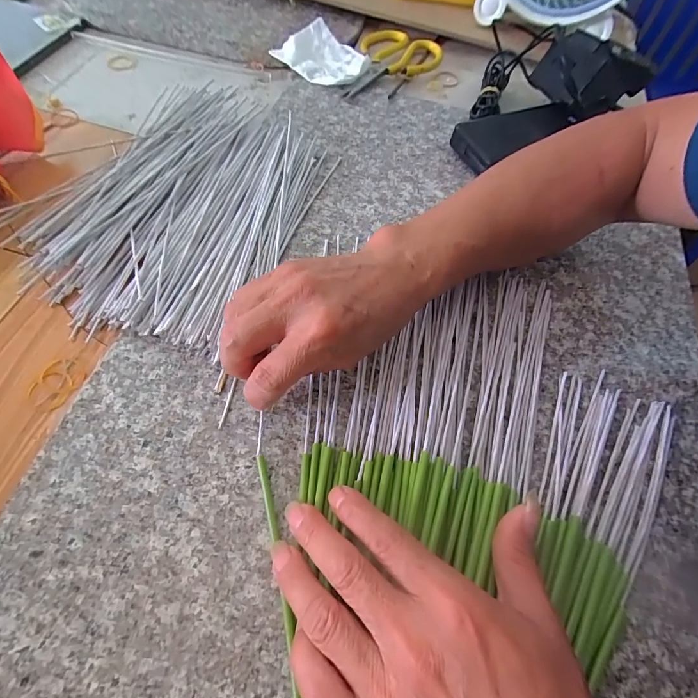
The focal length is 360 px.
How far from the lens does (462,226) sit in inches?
9.92

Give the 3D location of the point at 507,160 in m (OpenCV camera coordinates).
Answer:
(0.120, -0.144, 0.281)

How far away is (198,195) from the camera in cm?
32.8

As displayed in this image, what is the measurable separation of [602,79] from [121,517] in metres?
0.60

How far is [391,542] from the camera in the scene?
0.18 metres

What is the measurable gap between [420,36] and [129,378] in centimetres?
58.5

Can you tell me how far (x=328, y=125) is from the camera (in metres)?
0.41

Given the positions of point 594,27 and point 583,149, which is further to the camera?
point 594,27

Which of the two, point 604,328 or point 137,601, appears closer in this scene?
point 137,601

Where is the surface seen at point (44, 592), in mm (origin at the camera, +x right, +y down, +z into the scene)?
(-167, 134, 195)

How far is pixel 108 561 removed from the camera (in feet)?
0.67

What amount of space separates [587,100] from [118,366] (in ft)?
1.75

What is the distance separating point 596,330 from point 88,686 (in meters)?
0.41

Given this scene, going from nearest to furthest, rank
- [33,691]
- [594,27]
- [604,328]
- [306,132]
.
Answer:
[33,691] < [604,328] < [306,132] < [594,27]

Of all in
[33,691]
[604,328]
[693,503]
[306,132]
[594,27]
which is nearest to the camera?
[33,691]

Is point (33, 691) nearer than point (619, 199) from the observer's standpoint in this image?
Yes

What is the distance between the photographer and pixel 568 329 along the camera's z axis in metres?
0.31

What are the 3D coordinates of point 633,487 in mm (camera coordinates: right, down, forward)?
(195, 96, 251)

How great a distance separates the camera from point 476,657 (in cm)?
14.3

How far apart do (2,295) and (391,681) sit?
1.226ft

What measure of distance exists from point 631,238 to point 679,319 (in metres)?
0.10

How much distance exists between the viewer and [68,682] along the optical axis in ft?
0.59

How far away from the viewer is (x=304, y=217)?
341 millimetres
